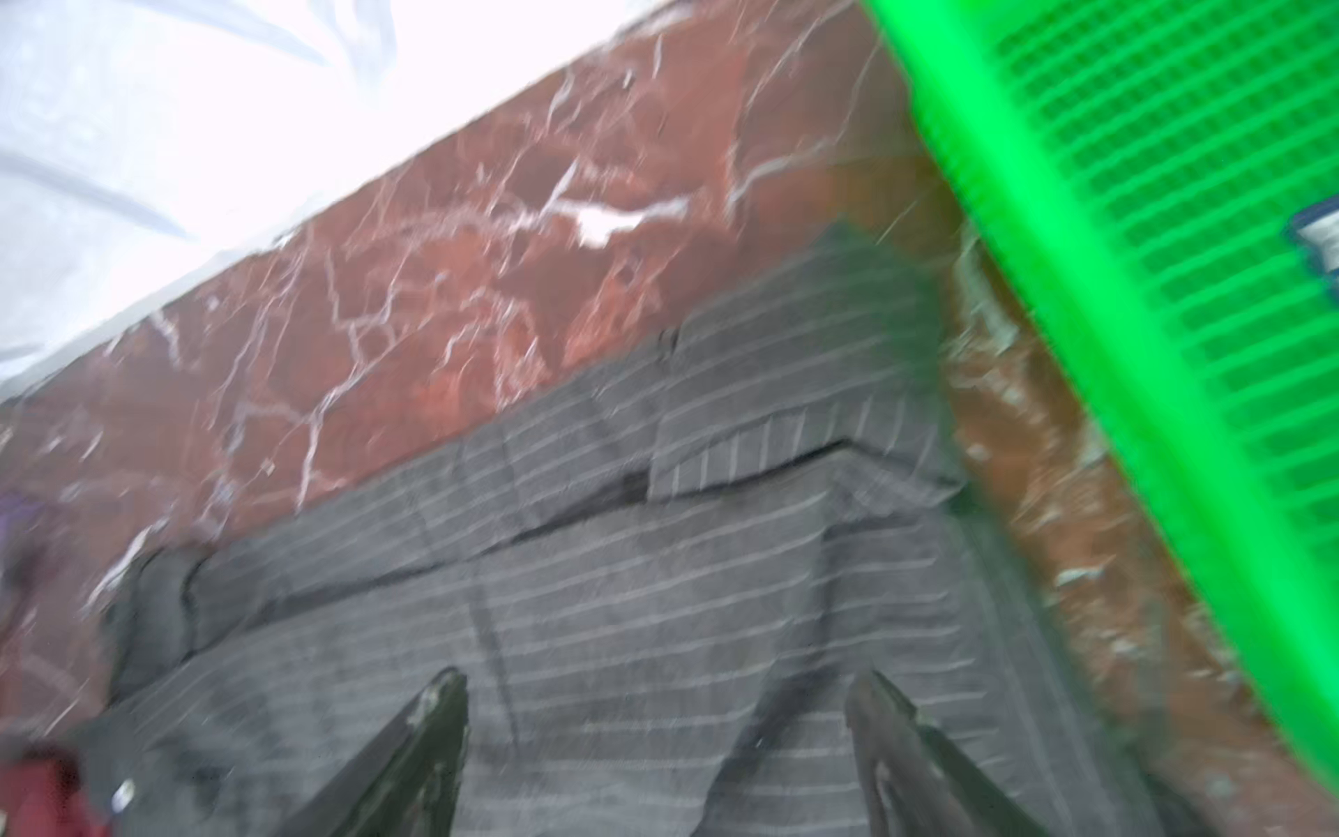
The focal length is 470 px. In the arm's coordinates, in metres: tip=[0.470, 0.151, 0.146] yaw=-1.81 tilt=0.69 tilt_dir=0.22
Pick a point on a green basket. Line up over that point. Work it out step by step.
Green basket: at (1132, 129)
Spot straight below the gripper: (731, 593)
Offset right in the image ≈ 0.159 m
Offset up in the image ≈ 0.170 m
Image right, in the arm's axes = (cos(yaw), sin(yaw)) = (cos(-1.81), sin(-1.81)) = (-0.237, -0.972)
Image up, in the arm's axes = (-sin(yaw), cos(yaw)) = (0.972, -0.237)
Move = offset right × image right + offset up × image up = 0.159 × (-0.237, -0.972) + 0.170 × (0.972, -0.237) = (0.128, -0.195) m
New position = tip + move = (0.470, 0.151) + (0.128, -0.195) = (0.598, -0.044) m
Length of the move = √(0.128² + (-0.195)²) = 0.233 m
Lined up to begin with (within 0.02 m)? 0.233 ≥ 0.02, so no
